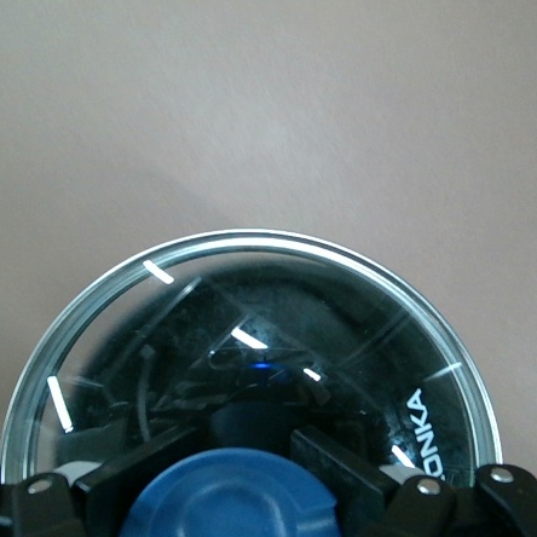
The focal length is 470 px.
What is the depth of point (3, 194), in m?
0.262
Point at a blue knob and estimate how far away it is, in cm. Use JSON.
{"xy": [232, 508], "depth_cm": 12.6}
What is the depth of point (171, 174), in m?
0.263
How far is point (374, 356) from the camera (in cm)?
19.8
